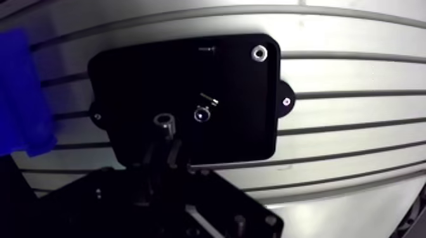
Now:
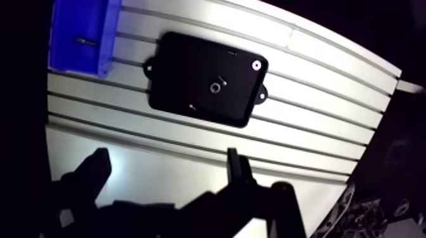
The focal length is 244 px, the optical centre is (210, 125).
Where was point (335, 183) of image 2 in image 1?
[415, 176]
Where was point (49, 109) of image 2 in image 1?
[31, 186]
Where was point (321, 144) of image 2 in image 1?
[391, 137]
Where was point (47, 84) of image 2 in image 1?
[15, 163]
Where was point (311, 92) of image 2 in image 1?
[364, 67]
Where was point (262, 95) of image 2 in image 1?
[286, 100]
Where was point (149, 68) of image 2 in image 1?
[97, 116]
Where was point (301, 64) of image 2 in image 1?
[336, 27]
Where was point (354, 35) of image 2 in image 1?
out of view
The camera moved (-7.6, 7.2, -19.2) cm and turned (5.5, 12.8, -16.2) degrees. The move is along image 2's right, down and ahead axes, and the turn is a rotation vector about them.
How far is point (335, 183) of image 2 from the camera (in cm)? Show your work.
Match in image 1: (415, 176)
Lens distortion: too large to triangulate
Depth by eye ≈ 59.2 cm
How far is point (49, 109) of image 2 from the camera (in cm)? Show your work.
Match in image 1: (31, 186)
Lens distortion: too large to triangulate
Depth by eye ≈ 46.2 cm
